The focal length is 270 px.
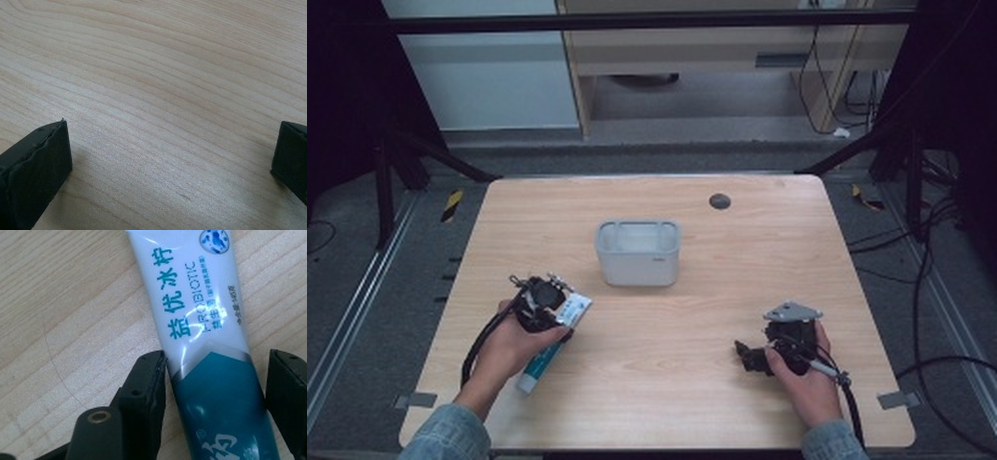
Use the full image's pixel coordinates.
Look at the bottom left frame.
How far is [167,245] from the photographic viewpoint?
0.356 ft

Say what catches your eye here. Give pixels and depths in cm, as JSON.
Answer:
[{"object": "tube", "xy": [217, 387], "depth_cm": 8.3}]

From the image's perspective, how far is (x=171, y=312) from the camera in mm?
103

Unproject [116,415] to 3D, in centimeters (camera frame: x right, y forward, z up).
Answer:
(-0.9, 7.0, -1.8)

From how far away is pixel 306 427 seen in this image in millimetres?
65

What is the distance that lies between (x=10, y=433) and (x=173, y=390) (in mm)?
90

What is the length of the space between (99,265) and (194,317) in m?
0.056

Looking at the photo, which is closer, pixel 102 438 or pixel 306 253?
pixel 102 438

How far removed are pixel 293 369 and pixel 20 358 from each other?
0.394 ft

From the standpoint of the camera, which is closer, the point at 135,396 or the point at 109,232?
the point at 135,396

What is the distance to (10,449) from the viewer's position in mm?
132

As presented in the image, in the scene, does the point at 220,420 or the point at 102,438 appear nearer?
the point at 102,438

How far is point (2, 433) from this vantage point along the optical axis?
0.133m

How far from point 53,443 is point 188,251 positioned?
4.16 inches

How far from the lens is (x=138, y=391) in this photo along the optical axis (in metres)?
0.072

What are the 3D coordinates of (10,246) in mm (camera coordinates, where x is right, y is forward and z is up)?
(-67, 138, 47)

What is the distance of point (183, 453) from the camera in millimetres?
117

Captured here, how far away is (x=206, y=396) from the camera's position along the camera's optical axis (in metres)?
0.082
